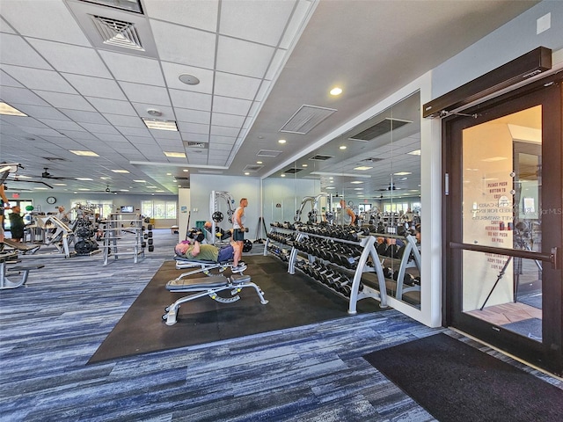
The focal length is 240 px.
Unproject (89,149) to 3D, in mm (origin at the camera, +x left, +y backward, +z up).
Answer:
(4960, -6199, 1578)

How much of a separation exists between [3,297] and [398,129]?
651cm

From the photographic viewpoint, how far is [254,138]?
16.0 ft

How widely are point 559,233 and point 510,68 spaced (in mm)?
1310

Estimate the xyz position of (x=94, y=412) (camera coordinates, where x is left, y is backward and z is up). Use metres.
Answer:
(1.19, -1.53, -1.29)

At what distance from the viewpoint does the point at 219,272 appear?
5.02m

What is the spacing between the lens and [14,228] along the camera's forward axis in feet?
23.1

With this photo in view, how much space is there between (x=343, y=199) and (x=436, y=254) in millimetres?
2593

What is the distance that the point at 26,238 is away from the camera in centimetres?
966

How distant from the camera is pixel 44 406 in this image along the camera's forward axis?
5.19ft

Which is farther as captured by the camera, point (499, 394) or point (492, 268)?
point (492, 268)

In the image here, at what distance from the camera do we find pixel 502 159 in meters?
2.36

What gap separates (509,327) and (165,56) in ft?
14.1

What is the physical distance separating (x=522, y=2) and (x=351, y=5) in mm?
1231

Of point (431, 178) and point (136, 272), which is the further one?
point (136, 272)

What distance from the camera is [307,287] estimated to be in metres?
4.11

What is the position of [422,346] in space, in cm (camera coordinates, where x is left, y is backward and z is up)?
(-133, -227, -128)

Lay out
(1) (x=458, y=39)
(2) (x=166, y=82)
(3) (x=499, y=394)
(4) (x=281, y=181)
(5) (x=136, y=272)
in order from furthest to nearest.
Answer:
(4) (x=281, y=181) > (5) (x=136, y=272) > (2) (x=166, y=82) > (1) (x=458, y=39) > (3) (x=499, y=394)

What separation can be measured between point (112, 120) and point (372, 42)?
4375mm

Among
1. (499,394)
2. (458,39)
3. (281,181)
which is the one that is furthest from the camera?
(281,181)

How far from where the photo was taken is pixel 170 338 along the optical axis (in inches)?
96.0

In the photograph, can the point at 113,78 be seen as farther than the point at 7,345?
Yes

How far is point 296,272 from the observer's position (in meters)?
5.17
